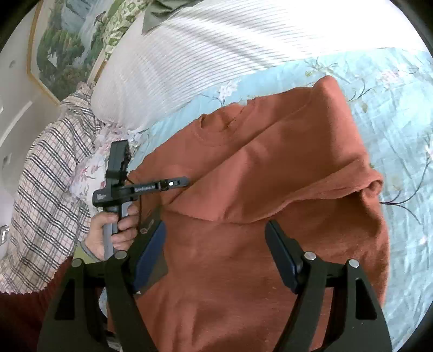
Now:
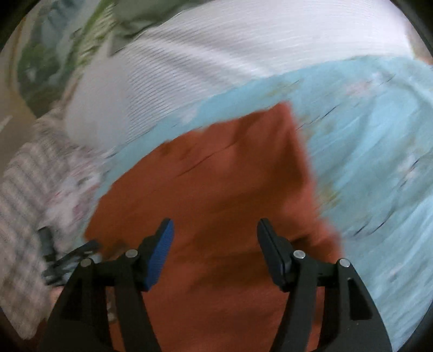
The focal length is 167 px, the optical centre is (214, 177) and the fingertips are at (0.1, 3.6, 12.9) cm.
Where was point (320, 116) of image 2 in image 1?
[355, 96]
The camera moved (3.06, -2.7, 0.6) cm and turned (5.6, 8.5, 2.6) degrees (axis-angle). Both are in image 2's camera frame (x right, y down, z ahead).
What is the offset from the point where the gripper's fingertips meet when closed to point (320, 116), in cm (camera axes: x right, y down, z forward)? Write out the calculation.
Match in image 1: (355, 96)
Lens distortion: too large to triangulate
Depth ≈ 20.7 cm
Right of the camera ≈ 16.3 cm
Down from the camera ≈ -9.5 cm
From the fingertips = (right, down, depth) - fingertips = (16.3, -9.5, 20.7) - (0.1, 3.6, 12.9) = (16.2, -13.1, 7.8) cm
Between the fingers? no
